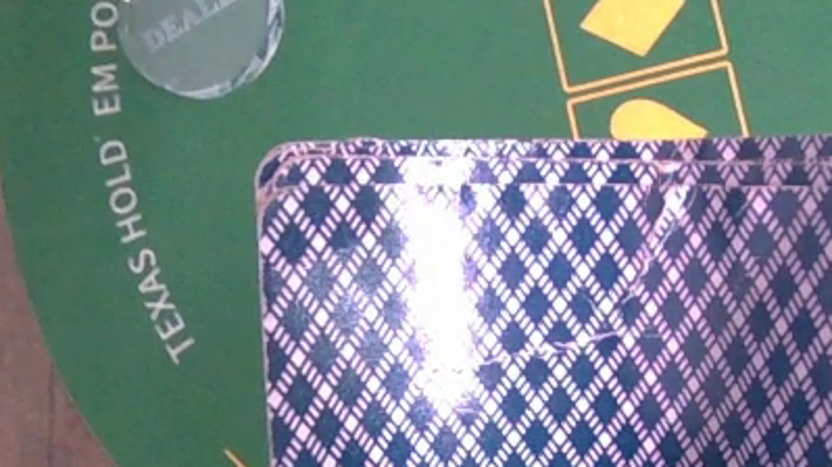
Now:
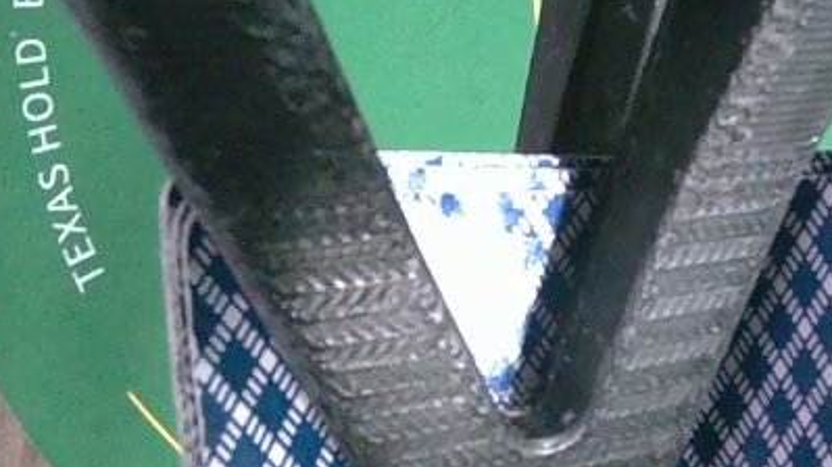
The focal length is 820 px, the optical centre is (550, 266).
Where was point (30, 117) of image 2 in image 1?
[117, 210]
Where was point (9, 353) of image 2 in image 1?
[118, 425]
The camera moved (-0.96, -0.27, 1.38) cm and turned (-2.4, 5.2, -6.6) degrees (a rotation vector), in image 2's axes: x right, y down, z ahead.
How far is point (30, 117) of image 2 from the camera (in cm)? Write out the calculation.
Match in image 1: (117, 210)
Lens distortion: small
Corrected for the turn = (117, 210) rotated by (2.4, -5.2, 6.6) degrees = (26, 115)
Parallax in x = 26 − 30 = -4 px, too small to triangulate
Estimated depth ≈ 26.9 cm
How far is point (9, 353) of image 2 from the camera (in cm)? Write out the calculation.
Match in image 1: (118, 425)
Lens distortion: too large to triangulate
Estimated depth ≈ 26.8 cm
